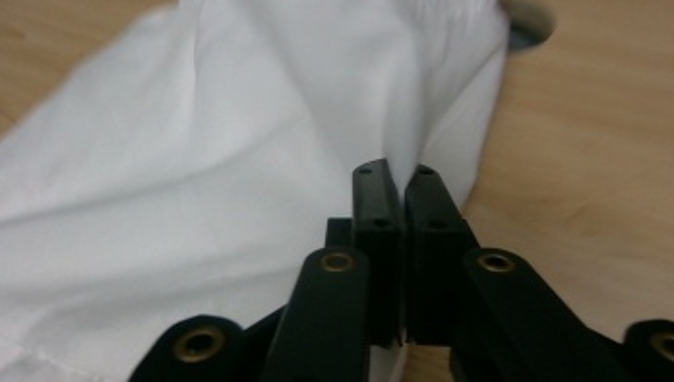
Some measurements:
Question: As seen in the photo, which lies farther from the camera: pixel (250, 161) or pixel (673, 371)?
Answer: Pixel (250, 161)

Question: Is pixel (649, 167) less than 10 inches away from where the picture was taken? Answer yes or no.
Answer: Yes

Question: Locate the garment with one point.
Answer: (231, 189)

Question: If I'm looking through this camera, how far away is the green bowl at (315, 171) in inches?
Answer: Can't see any green bowl

